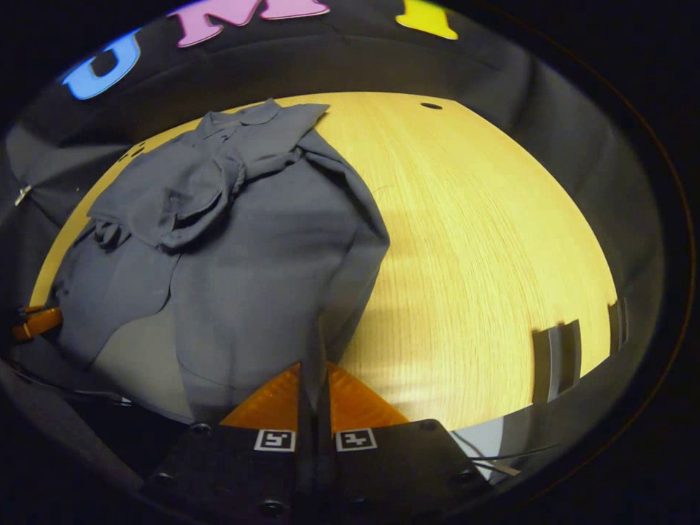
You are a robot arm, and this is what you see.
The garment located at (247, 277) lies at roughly 0.18 meters from the camera.
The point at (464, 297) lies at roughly 0.18 meters from the camera.
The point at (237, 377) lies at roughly 0.13 meters from the camera.
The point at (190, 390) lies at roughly 0.12 meters from the camera.
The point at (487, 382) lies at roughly 0.13 meters from the camera.
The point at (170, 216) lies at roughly 0.18 meters from the camera.
